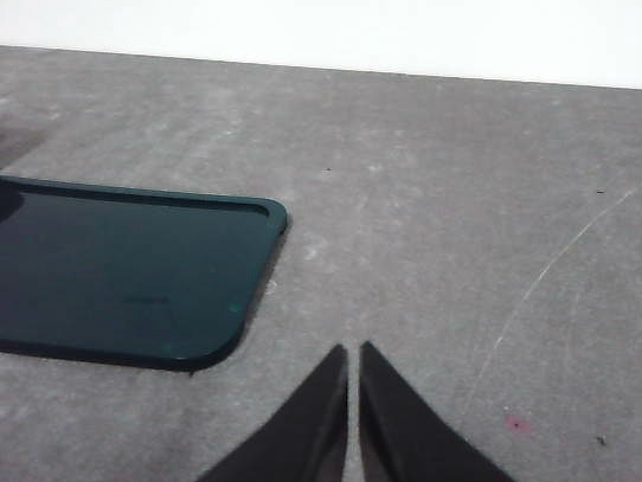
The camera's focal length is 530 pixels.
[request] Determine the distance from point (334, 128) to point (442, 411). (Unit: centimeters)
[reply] Roughly 34.3 centimeters in a straight line.
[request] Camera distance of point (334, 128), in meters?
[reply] Depth: 0.530 meters.
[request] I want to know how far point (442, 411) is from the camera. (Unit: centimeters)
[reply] Depth: 25.0 centimeters.
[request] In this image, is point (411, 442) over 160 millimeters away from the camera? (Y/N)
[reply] N
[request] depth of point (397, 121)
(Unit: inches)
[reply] Looks like 21.5 inches.
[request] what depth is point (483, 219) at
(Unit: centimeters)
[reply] About 39.0 centimeters from the camera.
